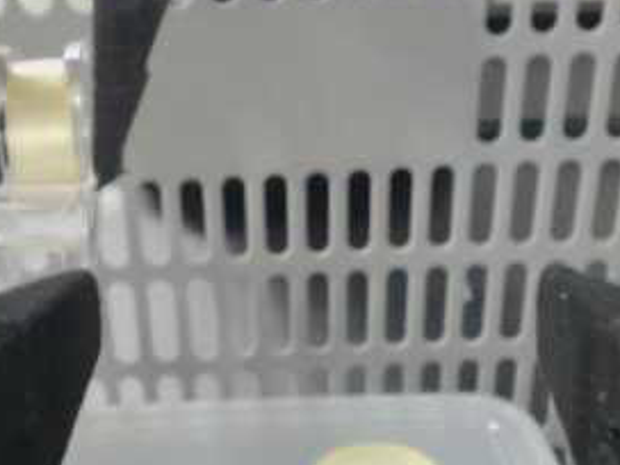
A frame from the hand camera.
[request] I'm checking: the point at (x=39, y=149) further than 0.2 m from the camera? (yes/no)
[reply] yes
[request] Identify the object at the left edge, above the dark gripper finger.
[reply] It is a clear plastic item holding something pale yellow, resembling a spool or a roll of tape.
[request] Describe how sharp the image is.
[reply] Soft and slightly blurry.
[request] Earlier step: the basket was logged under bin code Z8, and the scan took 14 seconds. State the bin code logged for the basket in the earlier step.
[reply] The basket was logged under bin code Z8.
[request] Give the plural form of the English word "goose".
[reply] Geese
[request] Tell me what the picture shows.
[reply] Two dark gripper fingers reach into a pale slotted plastic basket, with a translucent container at the bottom and a clear item holding something yellow on the left.
